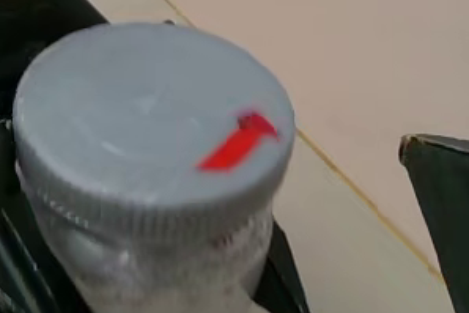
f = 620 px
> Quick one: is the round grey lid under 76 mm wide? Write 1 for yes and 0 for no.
1
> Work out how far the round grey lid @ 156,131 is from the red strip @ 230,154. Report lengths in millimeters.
The vector from the round grey lid @ 156,131 to the red strip @ 230,154 has a length of 12 mm.
